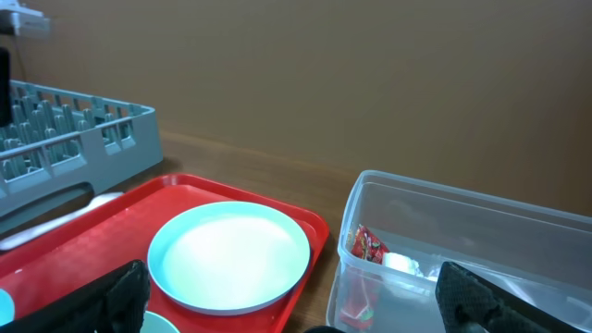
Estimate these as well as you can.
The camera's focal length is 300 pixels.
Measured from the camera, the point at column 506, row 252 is 0.362 m away.
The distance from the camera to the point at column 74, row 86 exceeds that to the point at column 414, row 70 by 0.292 m.
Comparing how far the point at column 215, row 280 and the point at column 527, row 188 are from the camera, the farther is the point at column 527, row 188.
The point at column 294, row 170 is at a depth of 0.606 m.
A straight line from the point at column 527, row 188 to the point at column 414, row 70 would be 0.283 m long.
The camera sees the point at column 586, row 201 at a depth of 0.492 m.
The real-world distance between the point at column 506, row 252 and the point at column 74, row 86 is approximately 1.003 m.
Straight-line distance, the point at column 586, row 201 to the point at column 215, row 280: 0.597 m.
